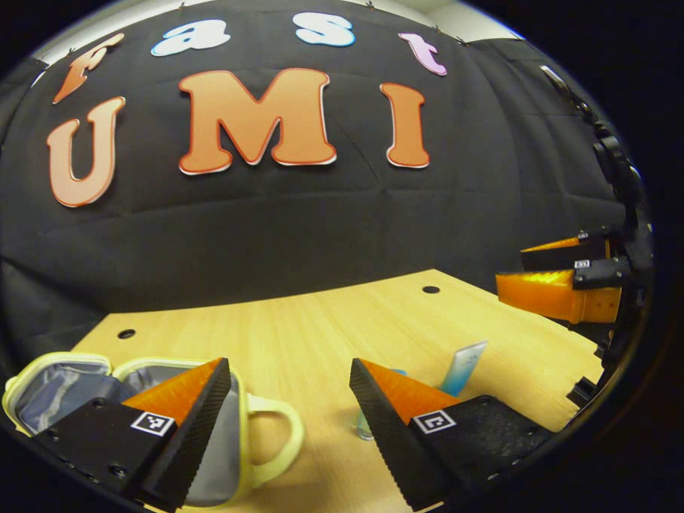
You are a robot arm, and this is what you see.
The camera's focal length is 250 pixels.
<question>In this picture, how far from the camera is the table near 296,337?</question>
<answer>It's about 51.4 cm away.</answer>
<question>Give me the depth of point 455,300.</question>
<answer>Point 455,300 sits about 67.0 cm away.</answer>
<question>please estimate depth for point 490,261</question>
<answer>It's about 105.2 cm away.</answer>
